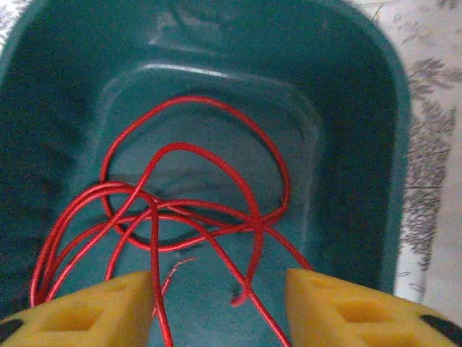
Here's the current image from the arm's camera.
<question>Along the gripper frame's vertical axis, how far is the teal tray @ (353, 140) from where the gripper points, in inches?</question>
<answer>1.0 inches up</answer>
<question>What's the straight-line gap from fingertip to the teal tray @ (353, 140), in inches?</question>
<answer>3.8 inches</answer>
